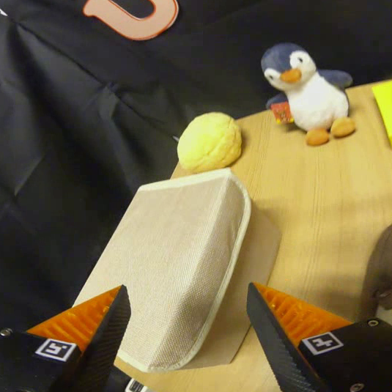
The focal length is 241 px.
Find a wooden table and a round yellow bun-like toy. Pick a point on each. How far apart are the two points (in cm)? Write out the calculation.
Wooden table: at (341, 196), depth ≈ 32.5 cm
Round yellow bun-like toy: at (210, 140), depth ≈ 49.5 cm
Gap across the image ≈ 23.2 cm
Depth gap = 49.5 - 32.5 = 17.0 cm
Straight-line distance = sqrt(gap across the image^2 + depth gap^2) = sqrt(23.2^2 + 17.0^2) = 28.8 cm
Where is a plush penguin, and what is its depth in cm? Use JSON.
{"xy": [308, 93], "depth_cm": 36.3}
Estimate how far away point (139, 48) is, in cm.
68.5
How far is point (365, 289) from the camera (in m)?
0.21
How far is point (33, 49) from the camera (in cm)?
70.2
